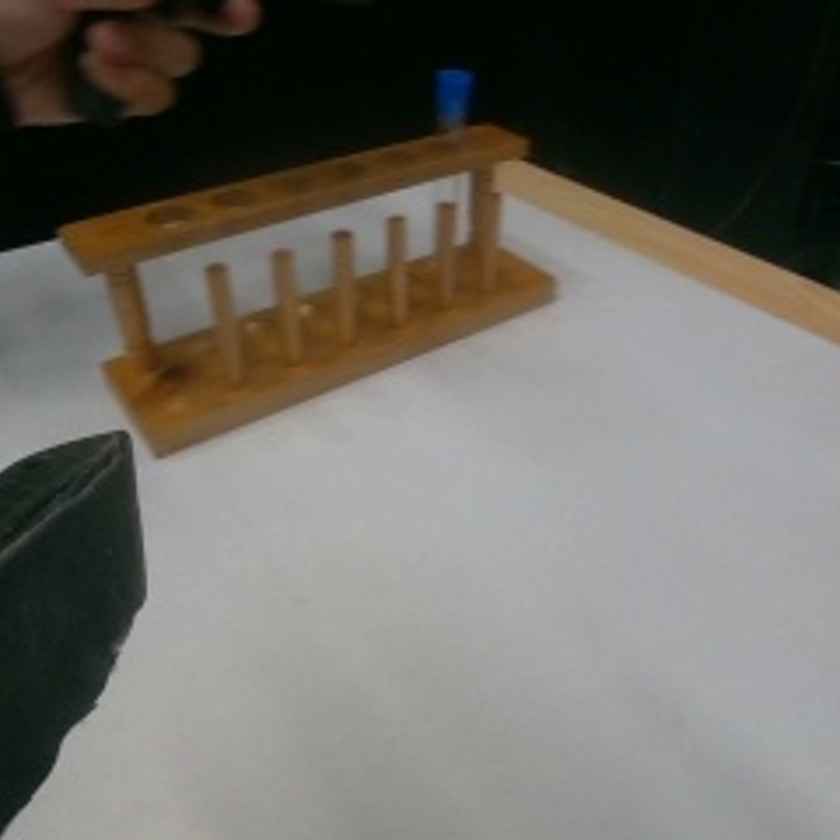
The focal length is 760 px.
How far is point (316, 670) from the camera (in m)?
0.25
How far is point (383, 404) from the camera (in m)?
0.37
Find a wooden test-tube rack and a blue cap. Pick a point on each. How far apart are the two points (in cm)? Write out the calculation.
Wooden test-tube rack: at (201, 383), depth: about 35.3 cm
Blue cap: at (453, 78), depth: about 37.7 cm
Gap in the image plane: about 19.2 cm
Depth gap = 37.7 - 35.3 = 2.4 cm
Distance = sqrt(gap in the image plane^2 + depth gap^2) = sqrt(19.2^2 + 2.4^2) = 19.3 cm
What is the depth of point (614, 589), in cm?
27.7
